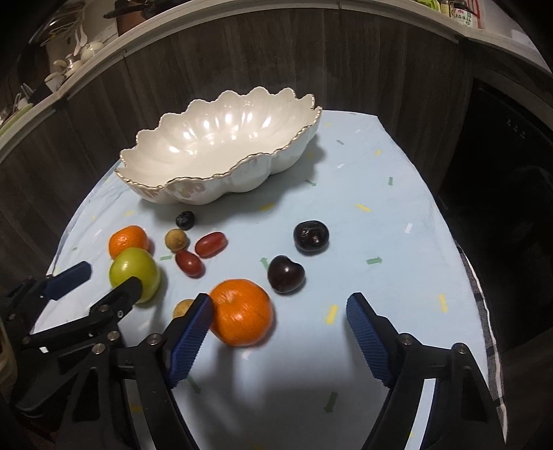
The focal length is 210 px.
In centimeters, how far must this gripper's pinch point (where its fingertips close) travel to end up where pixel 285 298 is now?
2.8

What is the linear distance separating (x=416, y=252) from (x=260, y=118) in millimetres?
310

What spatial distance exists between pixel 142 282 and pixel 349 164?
25.6 centimetres

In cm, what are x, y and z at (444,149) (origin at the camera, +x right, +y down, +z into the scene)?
(54.5, -29.3, 50.4)

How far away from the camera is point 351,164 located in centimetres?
24.7

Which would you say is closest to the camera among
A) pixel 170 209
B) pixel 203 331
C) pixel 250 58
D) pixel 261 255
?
pixel 203 331

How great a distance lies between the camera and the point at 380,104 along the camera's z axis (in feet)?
1.494

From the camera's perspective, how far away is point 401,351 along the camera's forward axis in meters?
0.063

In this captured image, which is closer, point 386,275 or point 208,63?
point 386,275

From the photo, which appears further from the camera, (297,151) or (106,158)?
(106,158)

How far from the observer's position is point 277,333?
0.458ft

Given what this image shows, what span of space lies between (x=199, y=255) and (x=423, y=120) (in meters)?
0.685

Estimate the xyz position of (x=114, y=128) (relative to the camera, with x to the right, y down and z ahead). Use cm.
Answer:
(-57.3, -38.1, 49.7)

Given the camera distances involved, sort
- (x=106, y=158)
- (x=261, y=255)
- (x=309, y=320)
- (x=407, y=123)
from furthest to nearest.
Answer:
1. (x=106, y=158)
2. (x=407, y=123)
3. (x=261, y=255)
4. (x=309, y=320)

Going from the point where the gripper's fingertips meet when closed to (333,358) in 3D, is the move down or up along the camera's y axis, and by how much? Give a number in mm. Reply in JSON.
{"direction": "down", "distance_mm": 44}

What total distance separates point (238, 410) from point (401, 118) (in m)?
0.704

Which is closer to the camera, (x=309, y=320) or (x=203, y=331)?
(x=203, y=331)

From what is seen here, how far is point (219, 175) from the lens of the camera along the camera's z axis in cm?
16.9

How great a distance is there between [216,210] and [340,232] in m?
0.131

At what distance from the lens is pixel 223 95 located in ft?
1.061

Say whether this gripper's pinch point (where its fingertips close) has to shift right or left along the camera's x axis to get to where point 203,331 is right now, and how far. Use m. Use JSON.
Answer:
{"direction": "left", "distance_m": 0.041}

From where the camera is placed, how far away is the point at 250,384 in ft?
0.385

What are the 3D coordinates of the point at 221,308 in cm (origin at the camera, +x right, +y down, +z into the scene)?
(-3.5, 4.2, 12.1)

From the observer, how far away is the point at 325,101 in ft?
1.561

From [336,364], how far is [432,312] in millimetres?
86

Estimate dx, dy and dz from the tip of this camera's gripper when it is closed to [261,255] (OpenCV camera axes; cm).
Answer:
(-1.7, -2.2, 5.4)

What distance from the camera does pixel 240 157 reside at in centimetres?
28.1
